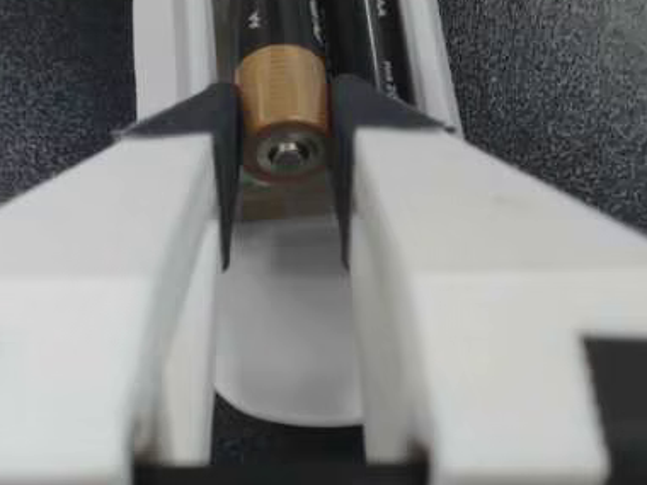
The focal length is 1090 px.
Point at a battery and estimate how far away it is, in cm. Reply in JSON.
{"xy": [276, 17], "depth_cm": 14.5}
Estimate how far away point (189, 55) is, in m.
0.17
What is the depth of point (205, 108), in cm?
11.5
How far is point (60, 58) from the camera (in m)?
0.20
